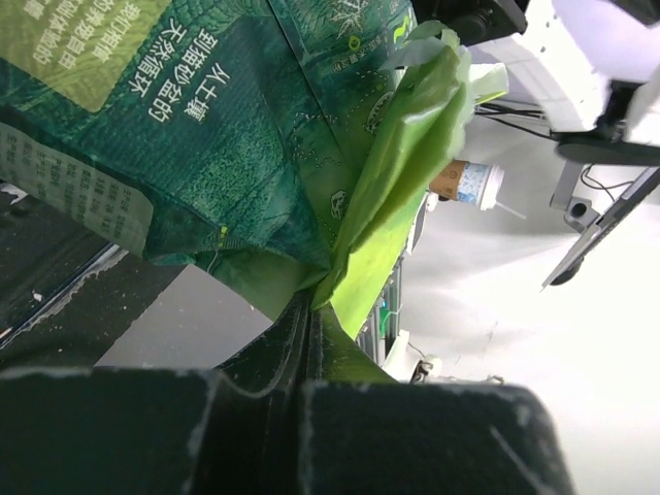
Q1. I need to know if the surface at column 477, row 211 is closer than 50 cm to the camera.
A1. No.

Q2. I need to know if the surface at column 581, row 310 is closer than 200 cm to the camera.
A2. Yes.

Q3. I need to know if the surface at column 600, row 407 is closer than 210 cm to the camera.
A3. Yes.

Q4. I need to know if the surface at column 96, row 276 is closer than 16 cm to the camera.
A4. No.

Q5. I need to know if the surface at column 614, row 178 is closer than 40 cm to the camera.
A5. No.

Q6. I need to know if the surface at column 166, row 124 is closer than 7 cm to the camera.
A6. No.

